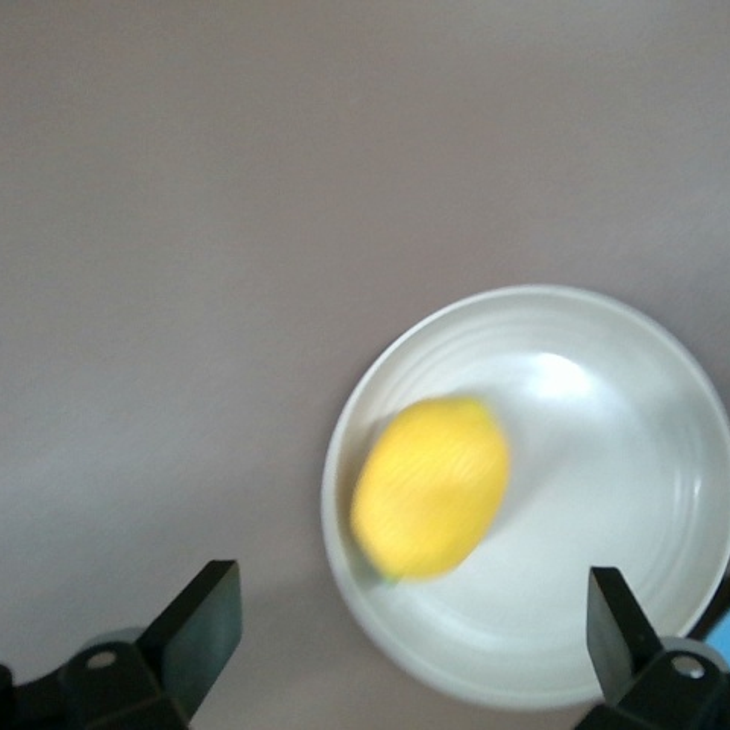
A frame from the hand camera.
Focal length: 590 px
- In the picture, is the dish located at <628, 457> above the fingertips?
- Yes.
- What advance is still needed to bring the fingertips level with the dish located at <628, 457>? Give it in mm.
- The forward distance from the fingertips along the tool axis to the dish located at <628, 457> is 134 mm.
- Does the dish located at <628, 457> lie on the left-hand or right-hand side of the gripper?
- Horizontally, the dish located at <628, 457> is offset from the gripper to the right.
